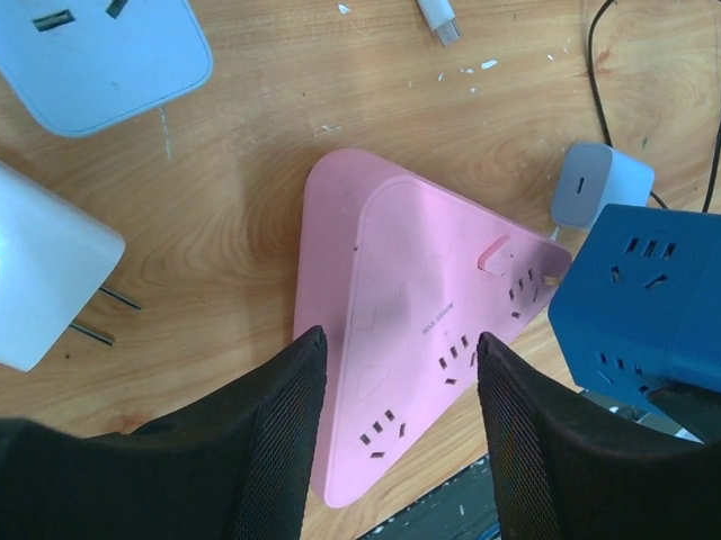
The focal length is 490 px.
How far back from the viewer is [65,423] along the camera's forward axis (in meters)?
0.16

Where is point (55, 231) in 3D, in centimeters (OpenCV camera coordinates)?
(-7.4, -0.9, 12.4)

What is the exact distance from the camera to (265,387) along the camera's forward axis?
0.10 metres

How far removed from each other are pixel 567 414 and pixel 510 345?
19.0cm

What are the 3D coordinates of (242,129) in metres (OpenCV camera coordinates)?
(-0.038, -0.046, 0.163)

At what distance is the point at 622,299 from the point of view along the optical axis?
0.521 ft

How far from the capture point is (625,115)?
257 mm

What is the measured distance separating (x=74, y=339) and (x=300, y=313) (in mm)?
69

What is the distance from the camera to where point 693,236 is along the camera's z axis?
158 mm

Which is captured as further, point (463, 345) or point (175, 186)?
point (463, 345)

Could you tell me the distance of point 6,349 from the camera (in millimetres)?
125

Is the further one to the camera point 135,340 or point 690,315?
point 135,340

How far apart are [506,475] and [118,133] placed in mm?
138

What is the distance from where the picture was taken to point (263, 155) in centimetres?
16.8

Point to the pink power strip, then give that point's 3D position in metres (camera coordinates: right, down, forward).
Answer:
(400,291), at (0.013, 0.007, 0.158)

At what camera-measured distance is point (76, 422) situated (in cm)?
16.4

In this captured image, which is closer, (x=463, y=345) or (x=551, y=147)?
(x=463, y=345)

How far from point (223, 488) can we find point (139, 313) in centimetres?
11.3
